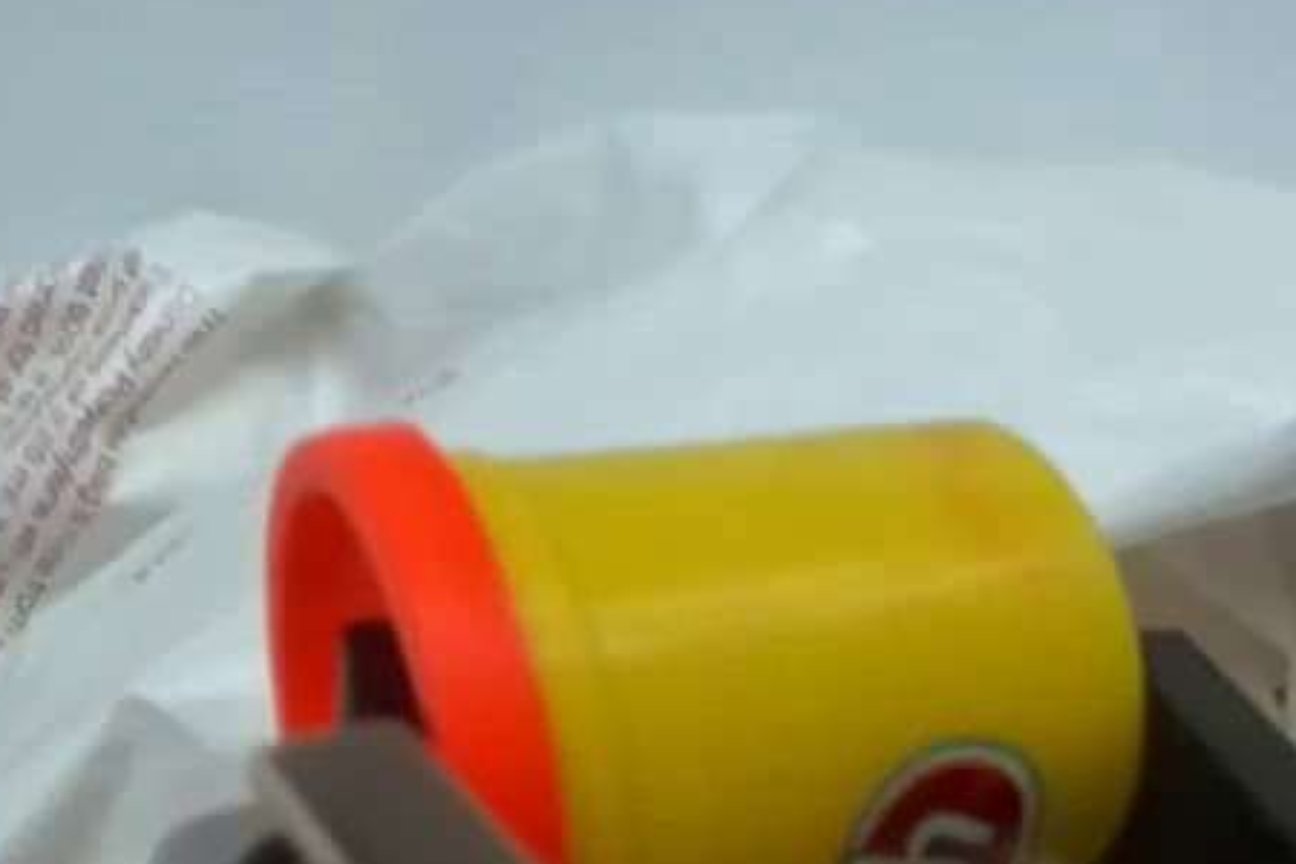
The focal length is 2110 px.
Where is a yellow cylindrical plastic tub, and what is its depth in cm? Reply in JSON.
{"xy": [767, 666], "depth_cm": 14.5}
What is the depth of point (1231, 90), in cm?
32.8
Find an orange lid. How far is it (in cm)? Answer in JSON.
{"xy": [447, 614], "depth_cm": 14.4}
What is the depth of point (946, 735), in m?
0.148
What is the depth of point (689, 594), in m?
0.146
